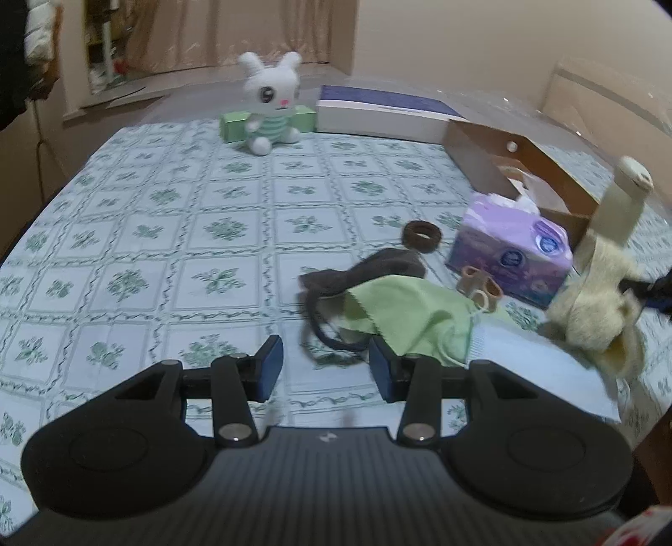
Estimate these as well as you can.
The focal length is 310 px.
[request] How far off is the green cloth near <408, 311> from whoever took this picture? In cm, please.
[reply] 23.1 cm
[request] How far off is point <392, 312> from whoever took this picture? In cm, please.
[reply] 23.3 cm
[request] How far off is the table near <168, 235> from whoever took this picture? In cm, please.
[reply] 33.6 cm
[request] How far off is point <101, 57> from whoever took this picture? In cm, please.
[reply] 106.2 cm
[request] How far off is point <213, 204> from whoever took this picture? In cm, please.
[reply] 39.0 cm
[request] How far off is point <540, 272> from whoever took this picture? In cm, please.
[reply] 27.3 cm
